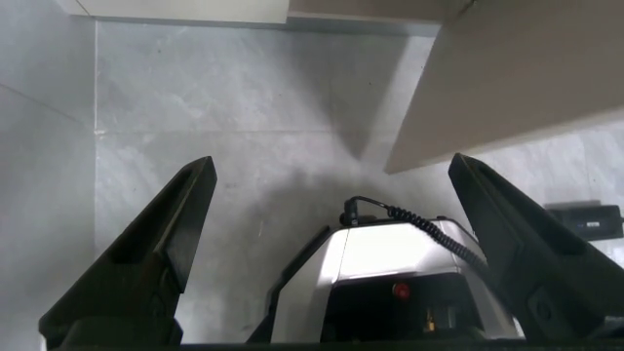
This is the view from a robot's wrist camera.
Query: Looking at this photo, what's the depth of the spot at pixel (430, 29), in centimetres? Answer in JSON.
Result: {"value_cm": 78.4}
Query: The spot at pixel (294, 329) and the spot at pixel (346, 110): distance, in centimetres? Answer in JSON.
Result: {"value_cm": 53.1}
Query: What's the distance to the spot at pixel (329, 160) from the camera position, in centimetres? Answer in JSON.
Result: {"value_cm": 78.8}
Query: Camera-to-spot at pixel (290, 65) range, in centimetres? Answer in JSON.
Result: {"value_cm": 79.7}
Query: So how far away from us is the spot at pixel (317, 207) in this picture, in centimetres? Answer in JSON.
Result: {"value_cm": 76.7}
